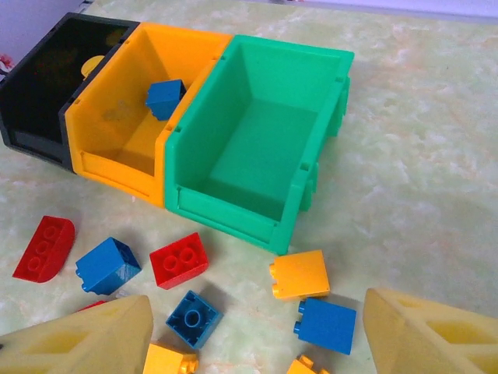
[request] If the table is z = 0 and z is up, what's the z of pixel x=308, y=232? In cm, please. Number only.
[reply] 0.0
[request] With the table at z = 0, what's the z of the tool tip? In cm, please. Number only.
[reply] 17.4
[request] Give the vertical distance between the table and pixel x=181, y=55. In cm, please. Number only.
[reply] 5.0
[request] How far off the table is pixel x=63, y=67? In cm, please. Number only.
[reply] 4.5
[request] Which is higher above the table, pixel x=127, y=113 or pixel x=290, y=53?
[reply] pixel x=290, y=53
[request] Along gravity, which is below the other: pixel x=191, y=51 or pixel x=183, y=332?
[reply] pixel x=183, y=332
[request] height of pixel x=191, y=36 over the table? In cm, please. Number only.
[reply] 7.7
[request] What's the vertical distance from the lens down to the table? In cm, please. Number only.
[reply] 27.2
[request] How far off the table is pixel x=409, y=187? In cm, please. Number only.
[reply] 0.0
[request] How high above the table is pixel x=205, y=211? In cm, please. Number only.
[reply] 3.7
